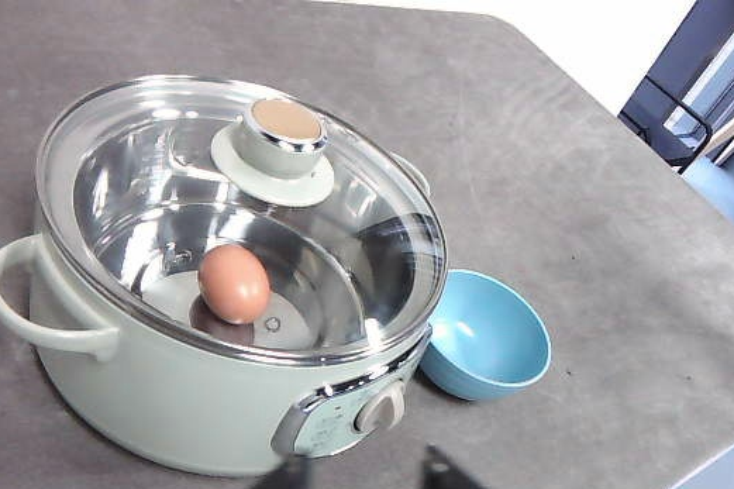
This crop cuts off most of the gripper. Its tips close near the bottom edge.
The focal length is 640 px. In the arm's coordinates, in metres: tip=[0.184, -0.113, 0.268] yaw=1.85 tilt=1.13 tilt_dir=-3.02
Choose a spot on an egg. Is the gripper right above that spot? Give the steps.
Egg: at (233, 278)
Going straight down, the gripper lands: below the image
Error right in the image ~ -0.031 m
Error up in the image ~ 0.225 m
Image right, in the arm's axes = (cos(yaw), sin(yaw)) = (cos(1.85), sin(1.85)) = (-0.276, 0.961)
Image up, in the arm's axes = (-sin(yaw), cos(yaw)) = (-0.961, -0.276)
Move = error right * image right + error up * image up = -0.031 * (-0.276, 0.961) + 0.225 * (-0.961, -0.276) = (-0.208, -0.092) m
New position = tip + move = (0.184, -0.113) + (-0.208, -0.092) = (-0.024, -0.205) m
Distance to move = sqrt((-0.208)**2 + (-0.092)**2) = 0.227 m
Lined up (within 0.02 m)? 0.227 >= 0.02, so no
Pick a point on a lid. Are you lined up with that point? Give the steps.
Lid: at (164, 169)
Going straight down, the gripper lands: below the image
Error right in the image ~ -0.089 m
Error up in the image ~ 0.299 m
Image right, in the arm's axes = (cos(yaw), sin(yaw)) = (cos(1.85), sin(1.85)) = (-0.276, 0.961)
Image up, in the arm's axes = (-sin(yaw), cos(yaw)) = (-0.961, -0.276)
Move = error right * image right + error up * image up = -0.089 * (-0.276, 0.961) + 0.299 * (-0.961, -0.276) = (-0.263, -0.168) m
New position = tip + move = (0.184, -0.113) + (-0.263, -0.168) = (-0.079, -0.281) m
Distance to move = sqrt((-0.263)**2 + (-0.168)**2) = 0.312 m
Lined up (within 0.02 m)? 0.312 >= 0.02, so no
